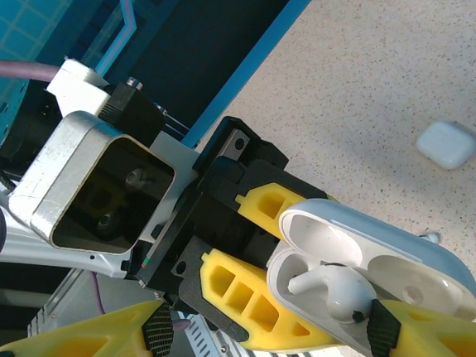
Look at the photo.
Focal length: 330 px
Prompt: Is the white earbud seen at (352, 294)'s pixel x-coordinate greater than half the image width?
Response: yes

Prompt: Which way should the camera pan to push the white earbud seen at (352, 294) further from the centre of the view, left or right?
Response: left

Prompt: If I pad the canvas so the charging case seen at (409, 269) ends up centred, which side needs no padding, right or left?
Response: left

